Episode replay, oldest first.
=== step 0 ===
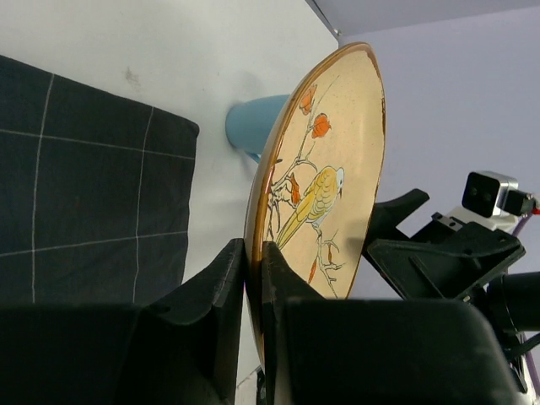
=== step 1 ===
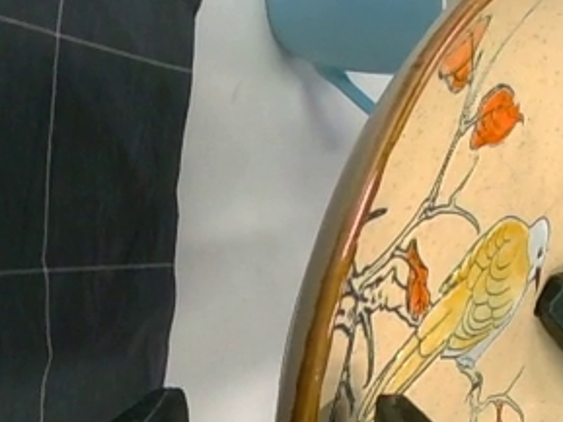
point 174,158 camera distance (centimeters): 35.4
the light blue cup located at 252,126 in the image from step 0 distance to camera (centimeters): 42.8
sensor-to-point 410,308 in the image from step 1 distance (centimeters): 16.2
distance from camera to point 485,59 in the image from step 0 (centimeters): 72.7
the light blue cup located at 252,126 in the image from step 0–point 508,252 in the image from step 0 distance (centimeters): 30.4
